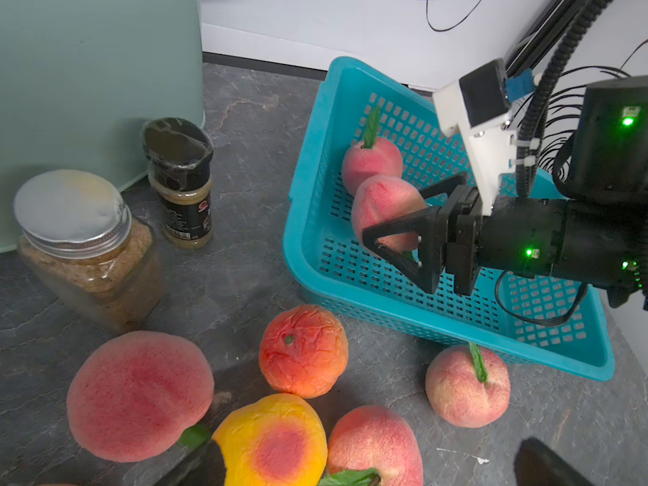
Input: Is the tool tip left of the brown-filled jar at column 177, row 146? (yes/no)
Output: no
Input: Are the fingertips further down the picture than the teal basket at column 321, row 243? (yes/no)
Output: yes
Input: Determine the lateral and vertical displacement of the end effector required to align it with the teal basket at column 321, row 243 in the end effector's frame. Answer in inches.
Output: left: 2.1 inches, then down: 1.4 inches
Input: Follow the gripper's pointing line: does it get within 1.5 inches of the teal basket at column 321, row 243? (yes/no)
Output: no
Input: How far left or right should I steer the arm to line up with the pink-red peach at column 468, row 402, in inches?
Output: right: 3.5 inches
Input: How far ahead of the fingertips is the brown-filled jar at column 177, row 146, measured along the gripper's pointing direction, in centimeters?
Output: about 15.2 centimeters
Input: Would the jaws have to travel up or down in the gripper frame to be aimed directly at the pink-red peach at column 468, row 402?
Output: down
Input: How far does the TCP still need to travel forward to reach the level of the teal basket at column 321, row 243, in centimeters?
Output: about 26.0 centimeters
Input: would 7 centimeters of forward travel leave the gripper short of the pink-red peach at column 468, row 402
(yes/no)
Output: yes
